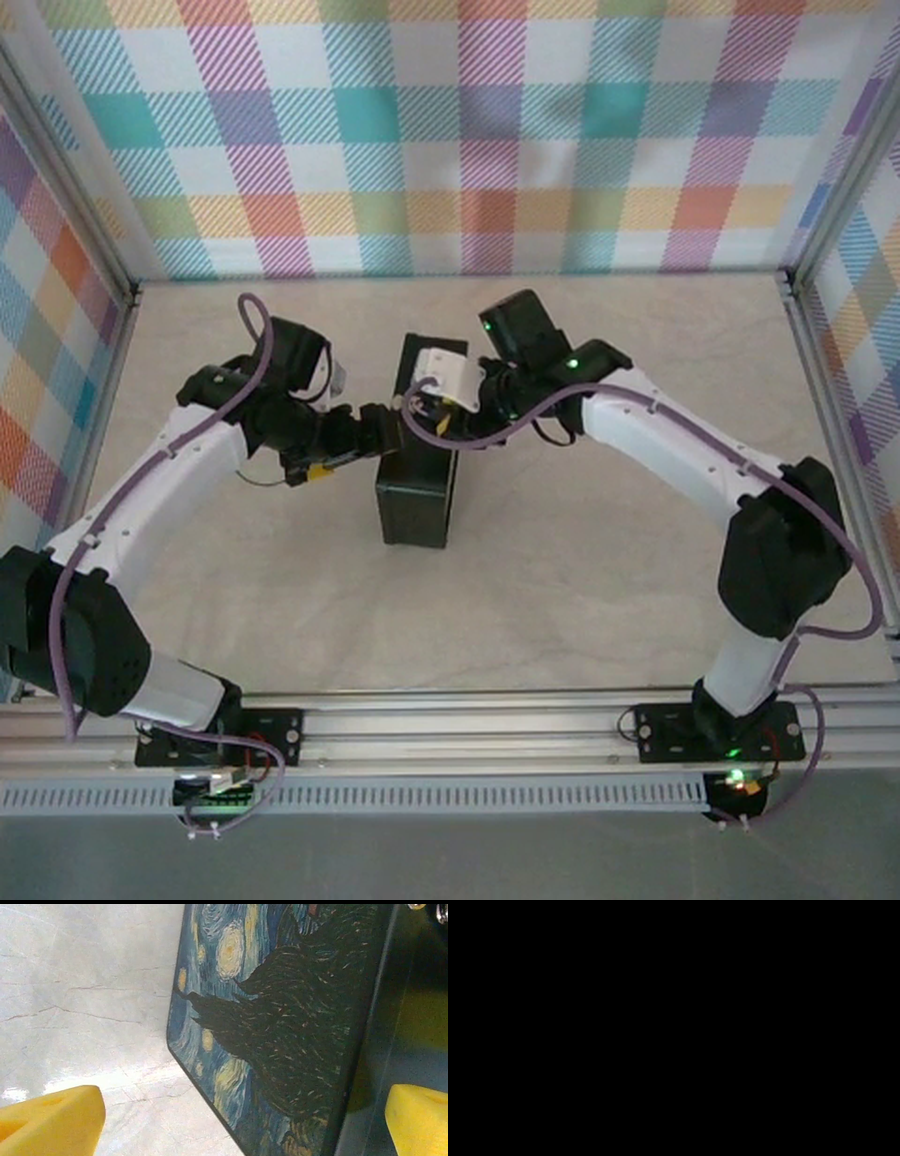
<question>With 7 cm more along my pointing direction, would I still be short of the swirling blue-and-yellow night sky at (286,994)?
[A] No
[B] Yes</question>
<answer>[A]</answer>
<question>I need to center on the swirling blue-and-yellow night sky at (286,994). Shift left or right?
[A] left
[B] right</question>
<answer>[B]</answer>
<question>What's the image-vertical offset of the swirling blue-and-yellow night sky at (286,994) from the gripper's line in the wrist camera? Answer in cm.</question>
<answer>1.8 cm up.</answer>
